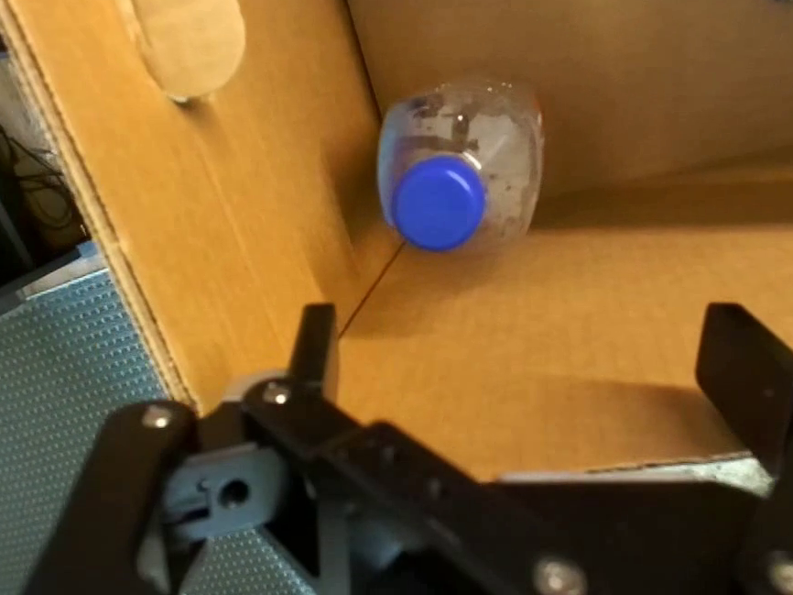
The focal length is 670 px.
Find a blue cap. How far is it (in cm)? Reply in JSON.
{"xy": [440, 202], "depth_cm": 21.8}
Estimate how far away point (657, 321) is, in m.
0.210
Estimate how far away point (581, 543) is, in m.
0.083
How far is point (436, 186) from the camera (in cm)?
21.7
